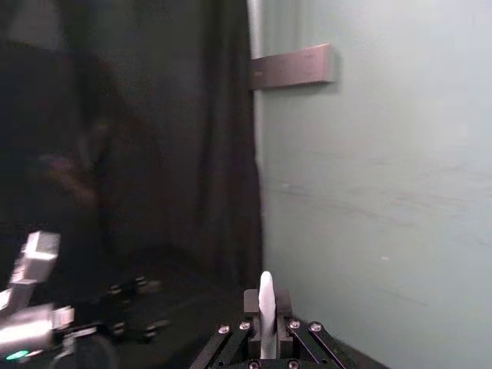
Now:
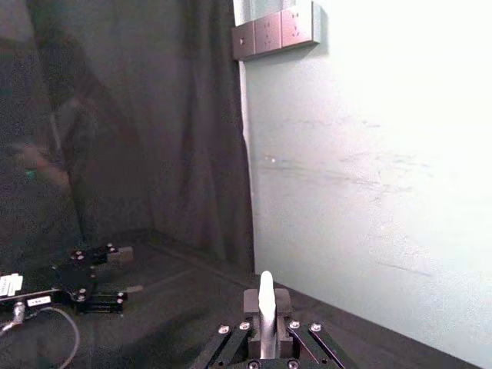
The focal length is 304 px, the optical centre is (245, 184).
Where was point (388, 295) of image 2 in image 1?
[387, 320]
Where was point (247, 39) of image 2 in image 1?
[263, 72]
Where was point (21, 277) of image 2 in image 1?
[71, 311]
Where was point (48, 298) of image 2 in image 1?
[91, 330]
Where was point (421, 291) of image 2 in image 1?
[418, 320]
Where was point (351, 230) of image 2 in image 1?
[355, 257]
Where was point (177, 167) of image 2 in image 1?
[194, 188]
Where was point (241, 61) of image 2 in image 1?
[256, 92]
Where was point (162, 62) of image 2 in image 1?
[184, 92]
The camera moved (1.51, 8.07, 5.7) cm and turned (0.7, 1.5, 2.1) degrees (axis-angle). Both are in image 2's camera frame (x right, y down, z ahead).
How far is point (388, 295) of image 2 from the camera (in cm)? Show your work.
Same point in image 1: (387, 320)
Lens distortion: small
With the camera's turn undone = (387, 320) rotated by (-0.7, -1.5, -2.1) degrees = (383, 318)
Disparity in y = 318 − 295 = 23 px
Pixels from centre = 318 − 184 = 134 px
Depth = (focal length × move down − pixels from centre × move ahead) ÷ disparity = (304 × 8.07 − 134 × 5.7) ÷ 23 = (2453.28 − 763.8) ÷ 23 = 1689.48 ÷ 23 = 73.5 cm
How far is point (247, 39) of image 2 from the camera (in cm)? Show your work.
Same point in image 1: (263, 72)
Lens distortion: small
With the camera's turn undone = (263, 72) rotated by (-0.7, -1.5, -2.1) degrees = (251, 76)
Disparity in y = 76 − 39 = 37 px
Pixels from centre = 76 − 184 = -108 px
Depth = (focal length × move down − pixels from centre × move ahead) ÷ disparity = (304 × 8.07 − (-108) × 5.7) ÷ 37 = (2453.28 − (-615.6)) ÷ 37 = 3068.88 ÷ 37 = 82.9 cm
